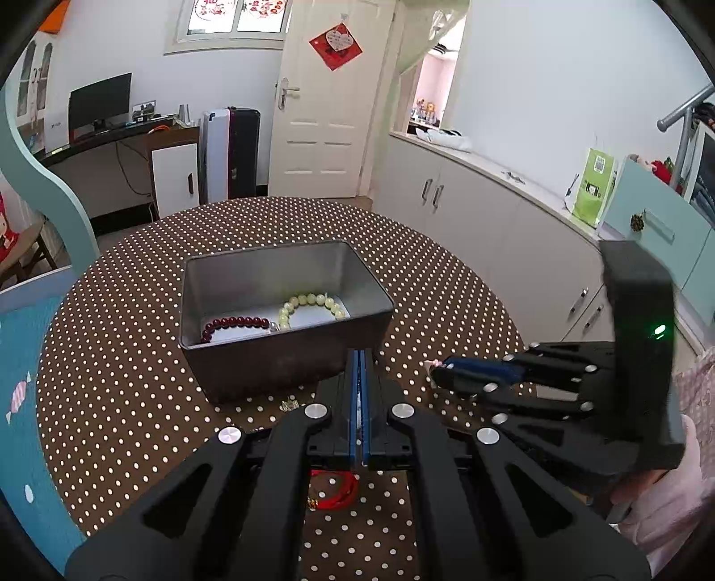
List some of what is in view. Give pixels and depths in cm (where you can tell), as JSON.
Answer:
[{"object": "blue mat", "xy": [27, 358]}, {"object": "grey metal tin", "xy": [286, 367], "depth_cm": 17.7}, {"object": "dark red bead bracelet", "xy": [237, 323]}, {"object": "dotted table", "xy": [134, 335], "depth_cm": 19.4}]

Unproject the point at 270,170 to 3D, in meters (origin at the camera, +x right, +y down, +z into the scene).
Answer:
(-0.694, -0.929, 1.962)

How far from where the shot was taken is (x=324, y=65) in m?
1.562

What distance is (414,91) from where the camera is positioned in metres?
2.153

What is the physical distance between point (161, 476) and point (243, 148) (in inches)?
67.96

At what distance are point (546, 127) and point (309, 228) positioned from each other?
1324mm

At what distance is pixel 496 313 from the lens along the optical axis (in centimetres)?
31.9

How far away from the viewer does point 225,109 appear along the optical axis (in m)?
1.256

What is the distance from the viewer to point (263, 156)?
1924 millimetres

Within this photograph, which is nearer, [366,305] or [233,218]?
[366,305]

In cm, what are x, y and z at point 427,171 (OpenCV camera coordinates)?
(30.3, -50.8, 109.8)

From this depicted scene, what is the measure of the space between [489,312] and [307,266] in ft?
0.749

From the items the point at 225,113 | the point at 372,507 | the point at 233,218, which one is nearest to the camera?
the point at 372,507

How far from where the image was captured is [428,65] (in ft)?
10.949

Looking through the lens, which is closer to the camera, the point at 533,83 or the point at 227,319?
the point at 227,319

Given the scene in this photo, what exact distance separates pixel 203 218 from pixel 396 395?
0.419 metres

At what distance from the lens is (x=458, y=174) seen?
0.964 m

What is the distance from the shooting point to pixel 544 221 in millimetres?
715
